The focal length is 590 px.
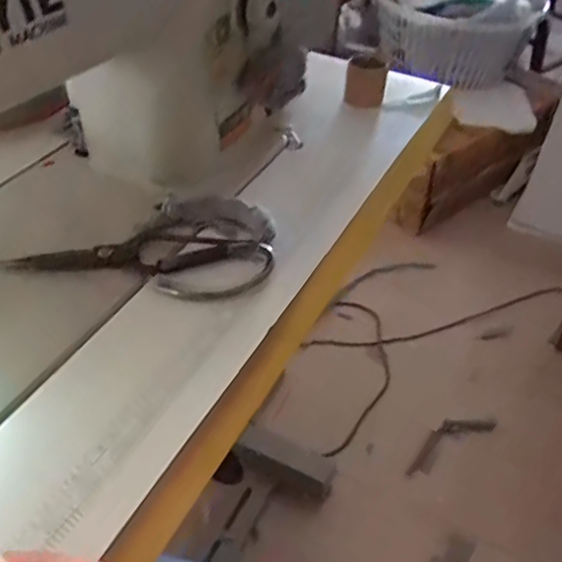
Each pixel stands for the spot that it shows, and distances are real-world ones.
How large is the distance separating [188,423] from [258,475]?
0.590 metres

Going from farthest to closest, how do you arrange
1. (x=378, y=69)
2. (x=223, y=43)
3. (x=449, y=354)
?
1. (x=449, y=354)
2. (x=378, y=69)
3. (x=223, y=43)

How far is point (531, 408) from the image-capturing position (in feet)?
3.924

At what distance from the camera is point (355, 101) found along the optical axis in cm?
63.2

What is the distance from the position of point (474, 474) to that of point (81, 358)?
99.4 centimetres

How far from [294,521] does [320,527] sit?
0.152ft

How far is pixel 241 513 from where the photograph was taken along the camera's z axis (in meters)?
1.014

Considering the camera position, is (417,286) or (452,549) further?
(417,286)

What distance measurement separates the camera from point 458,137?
163.5cm

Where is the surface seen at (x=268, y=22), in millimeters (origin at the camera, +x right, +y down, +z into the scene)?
(-10, -208, 477)

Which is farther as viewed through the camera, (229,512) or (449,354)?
(449,354)

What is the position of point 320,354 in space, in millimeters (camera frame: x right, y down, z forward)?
(82, 153, 1233)

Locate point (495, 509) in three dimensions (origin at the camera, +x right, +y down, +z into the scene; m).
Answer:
(0.416, 0.443, 1.152)

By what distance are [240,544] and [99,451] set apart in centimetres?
75.4

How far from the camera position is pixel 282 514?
1.019 metres

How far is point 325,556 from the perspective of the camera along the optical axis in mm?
1009

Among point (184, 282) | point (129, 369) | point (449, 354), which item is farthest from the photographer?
point (449, 354)

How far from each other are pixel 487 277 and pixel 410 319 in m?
0.246

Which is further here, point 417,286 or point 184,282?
point 417,286

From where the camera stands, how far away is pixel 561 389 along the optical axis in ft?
4.004

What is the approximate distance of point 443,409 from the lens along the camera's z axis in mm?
1184

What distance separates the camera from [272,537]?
1.011 meters

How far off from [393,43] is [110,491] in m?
1.737
